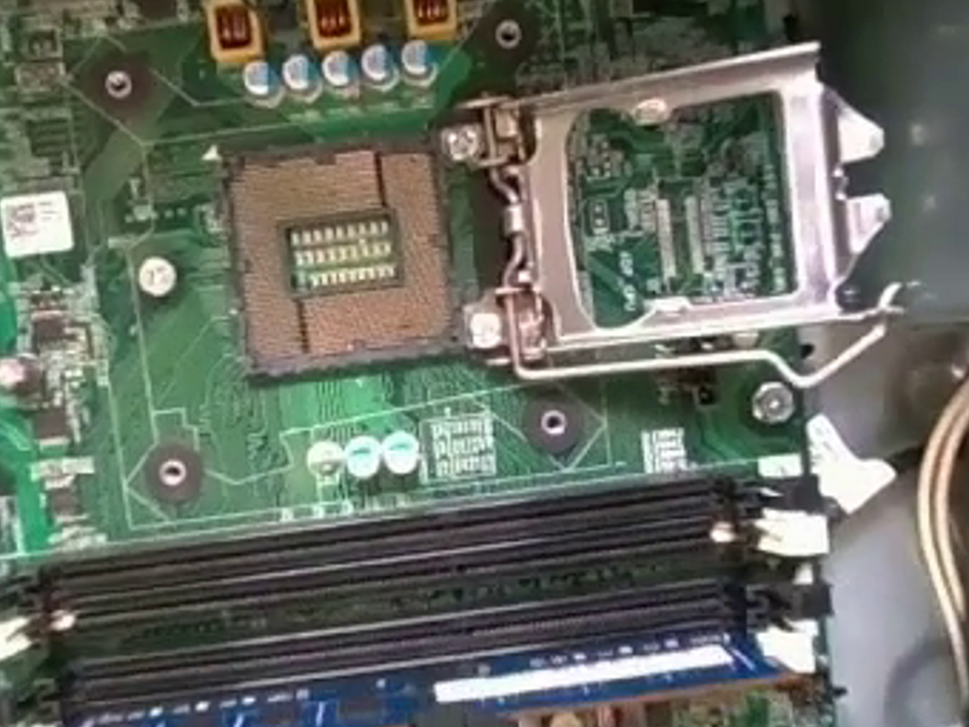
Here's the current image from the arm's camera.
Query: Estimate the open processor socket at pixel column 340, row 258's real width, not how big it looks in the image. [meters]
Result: 0.04 m
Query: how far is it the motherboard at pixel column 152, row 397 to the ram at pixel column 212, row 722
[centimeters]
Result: 6 cm
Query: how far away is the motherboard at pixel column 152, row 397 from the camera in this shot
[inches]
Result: 9 in
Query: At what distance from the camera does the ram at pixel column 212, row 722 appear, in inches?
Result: 8 in
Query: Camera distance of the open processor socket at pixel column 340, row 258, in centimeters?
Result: 22 cm
